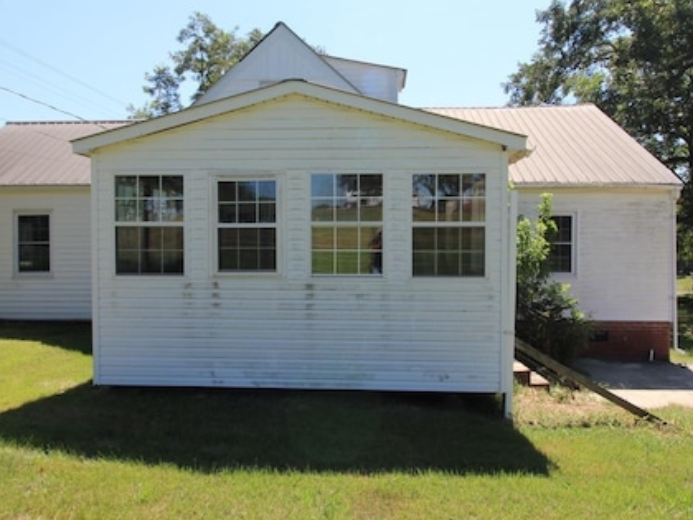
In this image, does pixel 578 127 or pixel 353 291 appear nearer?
pixel 353 291

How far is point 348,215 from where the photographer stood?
745 centimetres

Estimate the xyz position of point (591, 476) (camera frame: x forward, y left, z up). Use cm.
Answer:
(509, -218, -192)

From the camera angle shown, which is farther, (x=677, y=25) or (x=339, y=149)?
(x=677, y=25)

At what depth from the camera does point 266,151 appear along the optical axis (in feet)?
24.6

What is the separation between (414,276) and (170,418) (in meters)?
3.40

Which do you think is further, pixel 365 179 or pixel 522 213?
pixel 522 213

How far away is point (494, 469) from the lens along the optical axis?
528 cm

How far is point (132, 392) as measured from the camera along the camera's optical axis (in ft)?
25.9

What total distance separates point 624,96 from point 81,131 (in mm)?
17817

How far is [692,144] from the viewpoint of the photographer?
20348 mm

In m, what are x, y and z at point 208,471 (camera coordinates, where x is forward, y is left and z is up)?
(5.06, 1.21, -1.85)

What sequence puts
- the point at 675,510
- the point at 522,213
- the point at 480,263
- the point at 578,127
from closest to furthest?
1. the point at 675,510
2. the point at 480,263
3. the point at 522,213
4. the point at 578,127

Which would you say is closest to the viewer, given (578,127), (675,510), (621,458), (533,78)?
(675,510)

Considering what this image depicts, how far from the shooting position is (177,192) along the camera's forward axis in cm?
765

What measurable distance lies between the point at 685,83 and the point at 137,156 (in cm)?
1818

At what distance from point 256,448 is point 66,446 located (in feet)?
6.06

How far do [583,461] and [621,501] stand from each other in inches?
39.9

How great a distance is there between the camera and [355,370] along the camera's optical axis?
744 cm

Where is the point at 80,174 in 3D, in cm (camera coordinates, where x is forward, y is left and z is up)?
(1489, 682, 220)

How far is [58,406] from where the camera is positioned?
714 centimetres

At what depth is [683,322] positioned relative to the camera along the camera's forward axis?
19.7 m

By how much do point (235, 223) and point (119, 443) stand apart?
3014 mm
